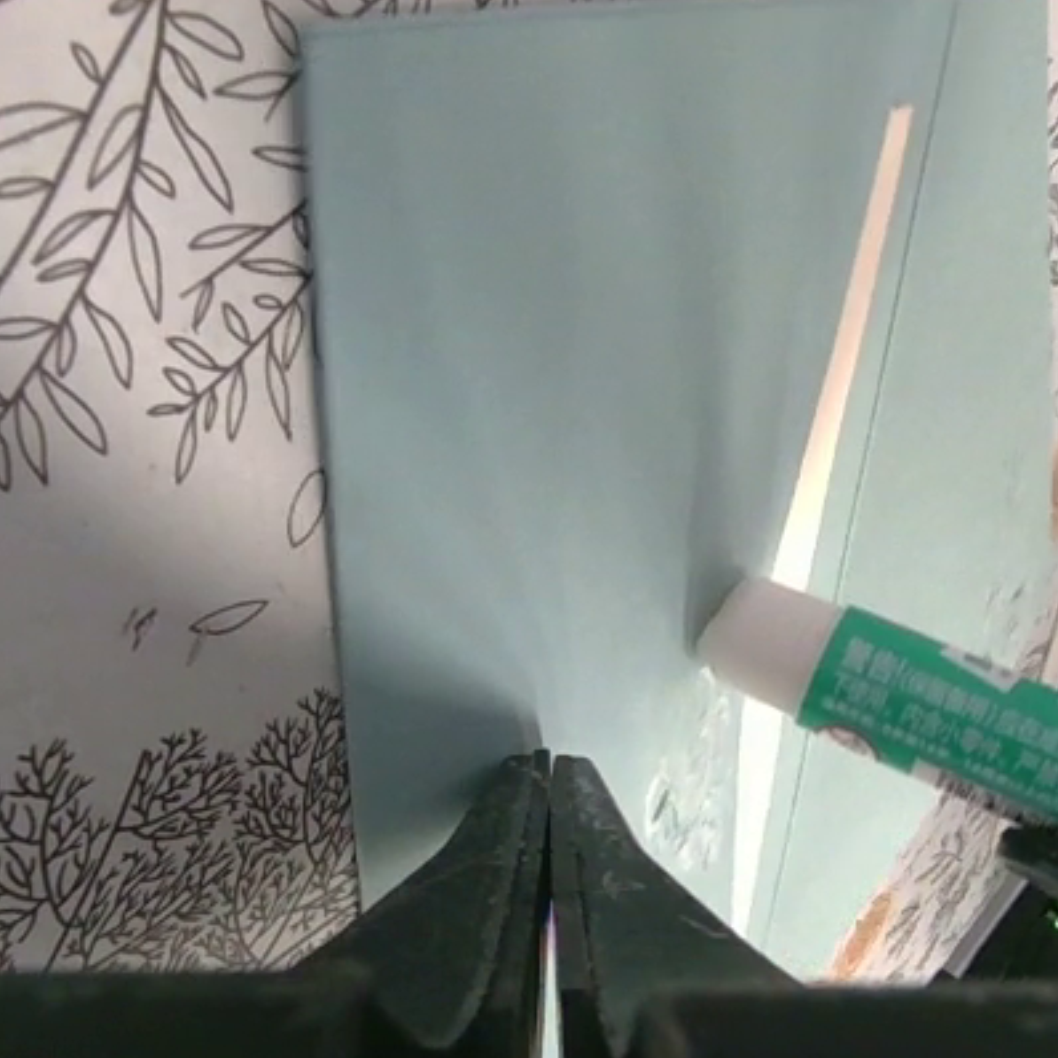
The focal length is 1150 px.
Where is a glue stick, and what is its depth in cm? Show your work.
Pixel: (899, 697)
Endpoints: (963, 793), (1012, 672)
Apparent span = √((1012 − 963)² + (793 − 672)²) = 131 px
True span ≈ 1.8 cm
Distance = focal length × true span / apparent span = 1150 × 1.8 / 131 = 15.8 cm
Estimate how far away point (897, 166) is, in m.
0.162
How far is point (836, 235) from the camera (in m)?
0.156
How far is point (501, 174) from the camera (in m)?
0.106
